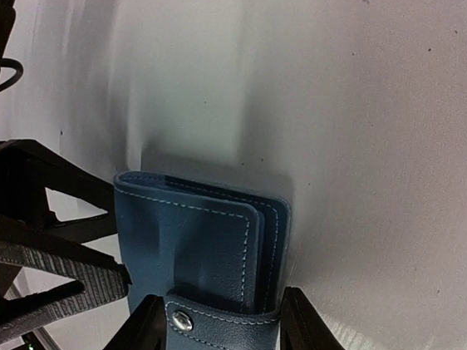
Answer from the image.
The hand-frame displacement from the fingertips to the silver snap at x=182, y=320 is 0.013 m to the left, 0.009 m down and 0.000 m forward.
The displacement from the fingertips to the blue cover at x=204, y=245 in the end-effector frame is 0.004 m to the left, 0.022 m up and 0.010 m forward.
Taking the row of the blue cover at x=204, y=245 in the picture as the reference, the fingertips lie below it.
